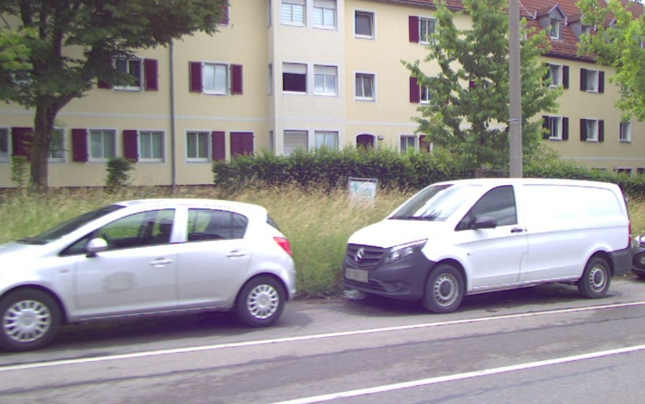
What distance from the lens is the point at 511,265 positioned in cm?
908

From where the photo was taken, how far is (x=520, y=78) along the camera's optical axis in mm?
15451

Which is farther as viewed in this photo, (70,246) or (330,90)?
(330,90)

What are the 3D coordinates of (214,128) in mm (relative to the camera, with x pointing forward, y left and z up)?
(27197, 4683, 3081)

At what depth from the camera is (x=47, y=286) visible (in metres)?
6.44

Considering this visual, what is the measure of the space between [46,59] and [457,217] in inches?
554

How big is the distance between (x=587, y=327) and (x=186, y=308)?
4.75 m

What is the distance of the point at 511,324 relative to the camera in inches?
290

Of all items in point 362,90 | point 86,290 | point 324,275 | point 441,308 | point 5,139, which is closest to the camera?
point 86,290

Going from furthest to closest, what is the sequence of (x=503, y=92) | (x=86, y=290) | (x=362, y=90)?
1. (x=362, y=90)
2. (x=503, y=92)
3. (x=86, y=290)

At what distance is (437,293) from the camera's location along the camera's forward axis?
8359mm

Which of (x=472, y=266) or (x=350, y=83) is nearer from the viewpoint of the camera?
(x=472, y=266)

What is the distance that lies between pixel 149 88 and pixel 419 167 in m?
11.8

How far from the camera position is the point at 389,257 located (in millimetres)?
8375

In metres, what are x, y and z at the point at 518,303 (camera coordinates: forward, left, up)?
(8.87, -2.87, -1.43)

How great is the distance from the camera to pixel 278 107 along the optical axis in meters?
27.3

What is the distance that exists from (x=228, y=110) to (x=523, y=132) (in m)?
15.3

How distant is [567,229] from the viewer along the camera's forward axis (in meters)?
9.61

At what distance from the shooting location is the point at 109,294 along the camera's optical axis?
6.56 metres

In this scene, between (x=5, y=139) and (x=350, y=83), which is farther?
(x=350, y=83)

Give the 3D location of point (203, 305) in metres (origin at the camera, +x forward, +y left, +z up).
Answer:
(7.15, 1.36, -1.14)

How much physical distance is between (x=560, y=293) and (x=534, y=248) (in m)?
1.07

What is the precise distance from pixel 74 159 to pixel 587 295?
21.3 meters
